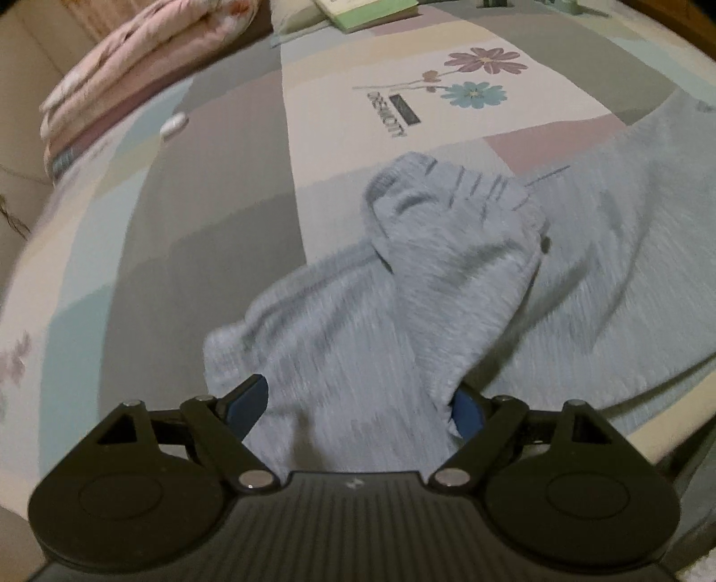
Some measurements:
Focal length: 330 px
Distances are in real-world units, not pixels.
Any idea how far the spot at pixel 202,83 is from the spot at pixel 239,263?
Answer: Best guess: 61 cm.
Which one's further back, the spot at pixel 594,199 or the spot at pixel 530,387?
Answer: I think the spot at pixel 594,199.
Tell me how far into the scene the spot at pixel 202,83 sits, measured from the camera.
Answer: Somewhere near 57 cm.
